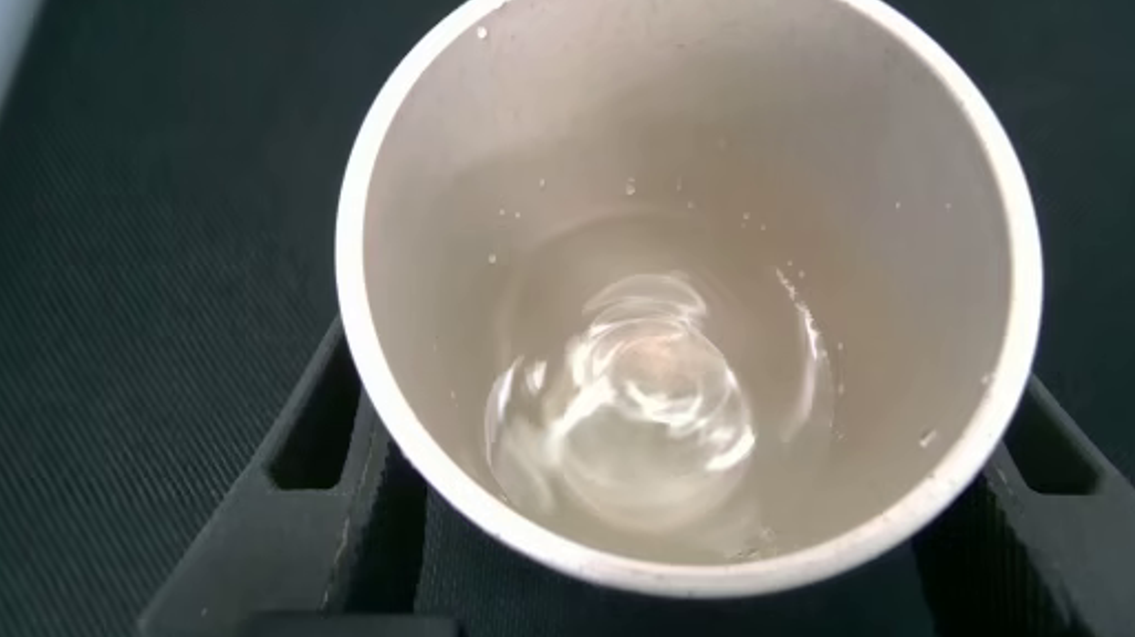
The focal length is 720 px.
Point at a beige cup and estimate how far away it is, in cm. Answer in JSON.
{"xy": [671, 80], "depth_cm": 10.6}
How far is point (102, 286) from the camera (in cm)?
20.0
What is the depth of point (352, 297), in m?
0.075
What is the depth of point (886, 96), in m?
0.091
